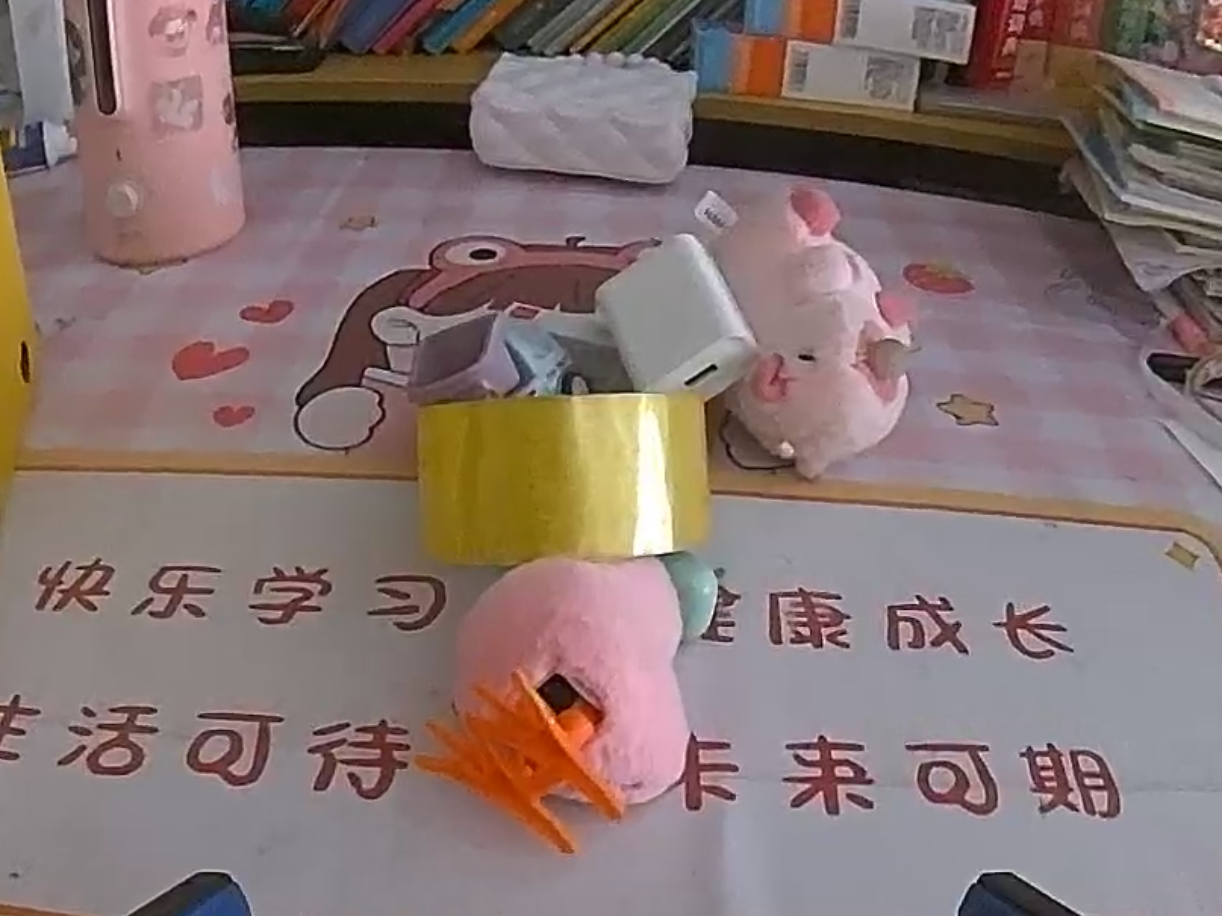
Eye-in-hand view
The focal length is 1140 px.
If you had to point to where the pink plush toy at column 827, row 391 isn't, would you point right or left of centre? left
Under the convention that brightness falls off with distance from the lens in a depth image, which object shows up more dimly, the white charger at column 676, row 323 or the white quilted pouch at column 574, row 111? the white quilted pouch
A shout from the camera bounces off each object. Which of the white charger or the white quilted pouch sends its echo back quicker? the white charger
Suppose the white charger and the pink cylinder at column 146, row 9 swapped positions. From the camera's view, which side of the pink cylinder at column 146, row 9 would the white charger sit on, left or right? left
Stitching this image onto the left end of a panorama, would the pink plush toy sit nearer the stitch line than the far edge? yes
If things can only be pushed rightward in the camera's view, which of the pink cylinder at column 146, row 9 or the white charger should be pushed to widen the gap between them? the white charger
